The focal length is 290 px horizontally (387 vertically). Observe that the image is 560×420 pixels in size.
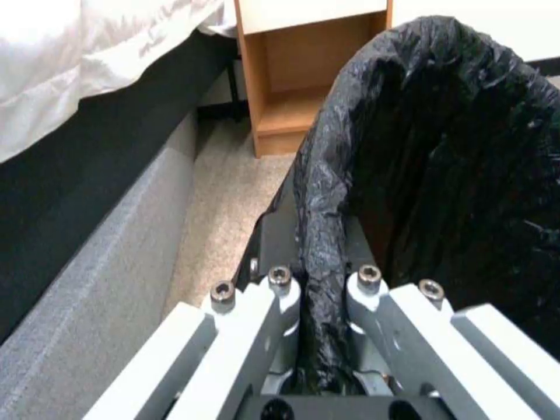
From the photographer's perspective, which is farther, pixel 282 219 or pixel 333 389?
pixel 282 219

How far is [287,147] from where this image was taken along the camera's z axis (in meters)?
0.888

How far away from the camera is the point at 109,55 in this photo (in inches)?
12.92

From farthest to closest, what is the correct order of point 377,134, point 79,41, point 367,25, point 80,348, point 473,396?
point 367,25, point 80,348, point 79,41, point 377,134, point 473,396

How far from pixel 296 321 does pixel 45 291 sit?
1.121 feet

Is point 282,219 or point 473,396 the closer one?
point 473,396

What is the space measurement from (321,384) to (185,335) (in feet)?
0.136

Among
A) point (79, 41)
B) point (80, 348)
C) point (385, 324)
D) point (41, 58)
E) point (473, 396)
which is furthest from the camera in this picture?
point (80, 348)

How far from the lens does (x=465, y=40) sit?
14.8 centimetres

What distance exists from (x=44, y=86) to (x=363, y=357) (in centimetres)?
30.9

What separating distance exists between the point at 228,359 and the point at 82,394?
0.346 m

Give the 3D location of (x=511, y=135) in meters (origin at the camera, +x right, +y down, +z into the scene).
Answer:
(0.145, -0.034, 0.177)

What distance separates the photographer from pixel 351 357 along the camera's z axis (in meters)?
0.089

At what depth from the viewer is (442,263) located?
0.709 ft

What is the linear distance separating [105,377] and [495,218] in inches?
16.67

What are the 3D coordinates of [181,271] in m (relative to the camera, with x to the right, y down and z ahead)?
(-0.205, 0.098, 0.588)

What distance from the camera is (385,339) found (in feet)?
0.260

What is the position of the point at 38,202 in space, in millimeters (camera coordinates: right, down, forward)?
(-251, -4, 290)

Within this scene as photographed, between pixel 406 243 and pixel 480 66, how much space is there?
98mm

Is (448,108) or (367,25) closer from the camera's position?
(448,108)

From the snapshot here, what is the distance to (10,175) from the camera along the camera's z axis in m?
0.260

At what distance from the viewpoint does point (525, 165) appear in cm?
18.1

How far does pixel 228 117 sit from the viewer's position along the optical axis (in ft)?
3.849
